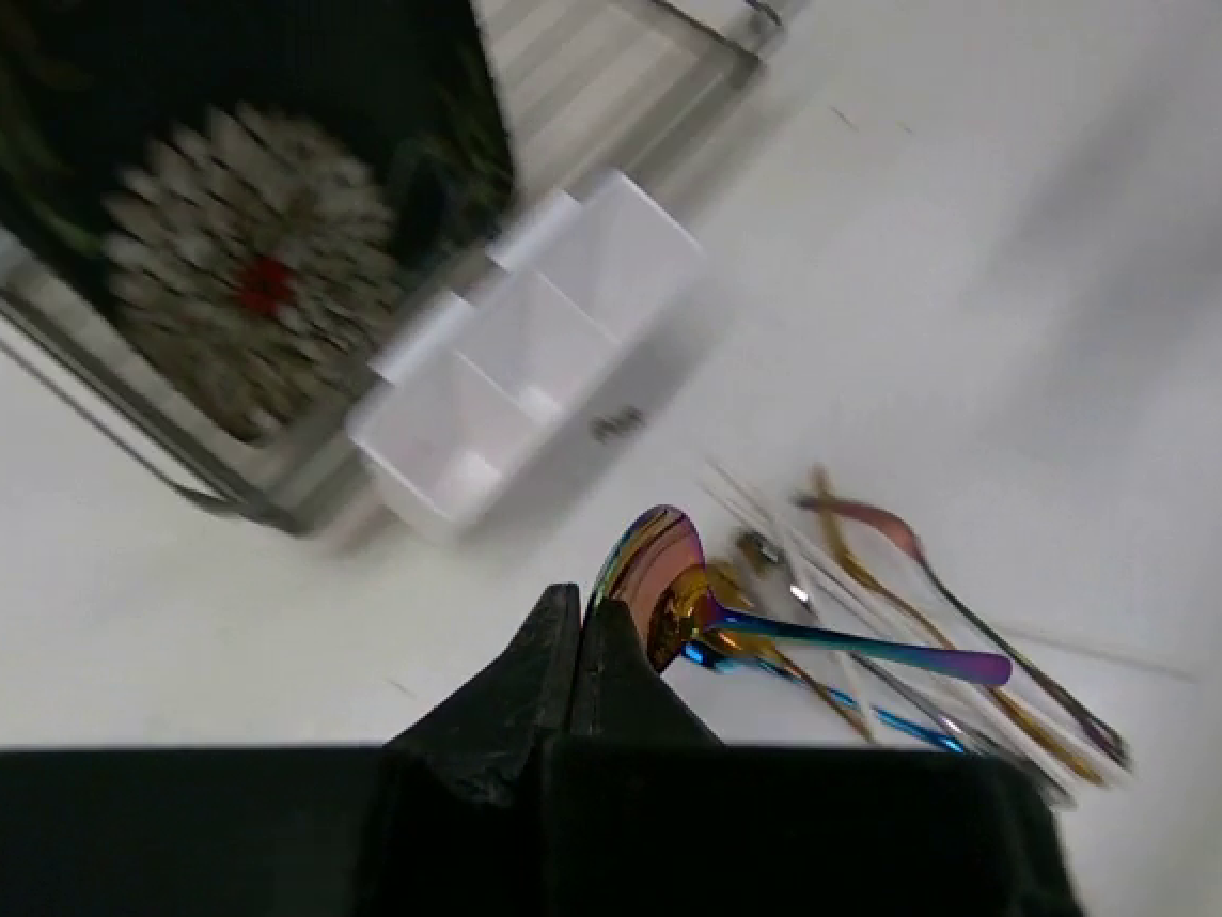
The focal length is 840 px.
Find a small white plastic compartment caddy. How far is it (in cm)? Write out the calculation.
Location: (496, 368)
Edges: (379, 491), (655, 202)
Apparent size = sqrt((655 - 379)^2 + (491 - 202)^2) = 400 px
Real size: about 15.6 cm
Depth = focal length * real size / apparent size = 840 * 15.6 / 400 = 32.8 cm
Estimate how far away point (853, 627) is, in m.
0.424
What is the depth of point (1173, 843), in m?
0.402
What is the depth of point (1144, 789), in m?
0.409
